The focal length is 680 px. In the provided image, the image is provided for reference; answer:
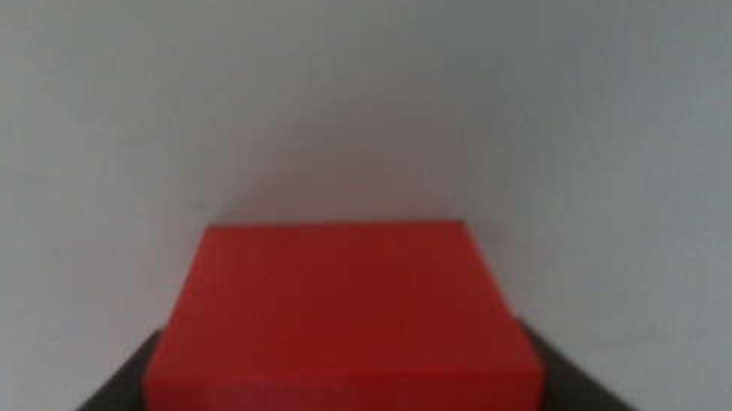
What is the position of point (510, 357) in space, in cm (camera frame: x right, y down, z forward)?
(2.1, 2.2, 9.9)

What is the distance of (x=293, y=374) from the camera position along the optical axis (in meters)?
0.085

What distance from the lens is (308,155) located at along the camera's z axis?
0.127 metres

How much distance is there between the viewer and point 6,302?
0.131 metres

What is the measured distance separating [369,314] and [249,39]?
53 millimetres

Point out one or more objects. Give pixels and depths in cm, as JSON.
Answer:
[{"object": "red cube", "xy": [347, 350], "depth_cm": 9.1}]

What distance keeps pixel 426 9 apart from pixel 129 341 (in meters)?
0.087

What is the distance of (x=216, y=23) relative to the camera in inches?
4.60

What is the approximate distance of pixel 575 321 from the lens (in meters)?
0.147

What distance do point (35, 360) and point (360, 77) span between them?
0.287 ft

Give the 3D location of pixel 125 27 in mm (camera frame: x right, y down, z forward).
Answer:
(-41, -31, 115)

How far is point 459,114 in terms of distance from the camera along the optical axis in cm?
12.8

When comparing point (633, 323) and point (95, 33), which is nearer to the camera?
point (95, 33)

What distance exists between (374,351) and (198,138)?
5.6cm

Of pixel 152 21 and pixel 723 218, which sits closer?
pixel 152 21

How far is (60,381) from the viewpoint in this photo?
0.454 ft

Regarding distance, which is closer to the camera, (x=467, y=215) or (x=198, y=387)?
(x=198, y=387)

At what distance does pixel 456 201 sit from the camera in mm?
134
